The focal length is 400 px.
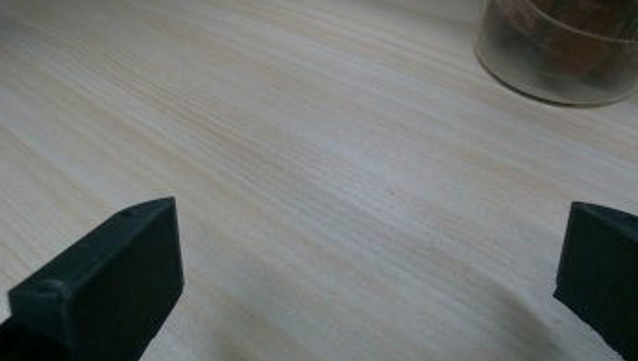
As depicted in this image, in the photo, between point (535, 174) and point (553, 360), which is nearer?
point (553, 360)

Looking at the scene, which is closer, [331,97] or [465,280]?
[465,280]

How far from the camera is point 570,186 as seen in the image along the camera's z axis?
0.398 feet

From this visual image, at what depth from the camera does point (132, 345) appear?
2.63 inches

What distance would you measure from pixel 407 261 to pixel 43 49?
0.618 ft

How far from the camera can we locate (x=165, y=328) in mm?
107

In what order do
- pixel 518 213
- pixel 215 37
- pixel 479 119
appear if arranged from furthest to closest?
pixel 215 37, pixel 479 119, pixel 518 213

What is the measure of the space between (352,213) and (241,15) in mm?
117

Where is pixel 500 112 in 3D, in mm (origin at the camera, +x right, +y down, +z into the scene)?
(64, -24, 141)

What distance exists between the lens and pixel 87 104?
16.3 centimetres

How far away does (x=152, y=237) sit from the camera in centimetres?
7.2

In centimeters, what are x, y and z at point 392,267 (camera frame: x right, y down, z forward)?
(2.1, 2.4, 11.2)

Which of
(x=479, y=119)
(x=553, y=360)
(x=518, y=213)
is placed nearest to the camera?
(x=553, y=360)

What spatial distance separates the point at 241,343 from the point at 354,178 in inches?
2.33

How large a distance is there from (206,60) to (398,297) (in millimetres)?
125

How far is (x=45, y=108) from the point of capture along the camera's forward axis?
164 millimetres

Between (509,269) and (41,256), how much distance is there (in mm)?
138

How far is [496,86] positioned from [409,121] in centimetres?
3.8

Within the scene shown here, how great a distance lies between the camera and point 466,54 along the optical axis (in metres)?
0.159

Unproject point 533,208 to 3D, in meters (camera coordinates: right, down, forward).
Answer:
(0.065, 0.008, 0.118)

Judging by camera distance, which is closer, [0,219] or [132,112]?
[0,219]

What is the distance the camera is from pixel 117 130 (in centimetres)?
15.3

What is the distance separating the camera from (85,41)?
0.188 metres
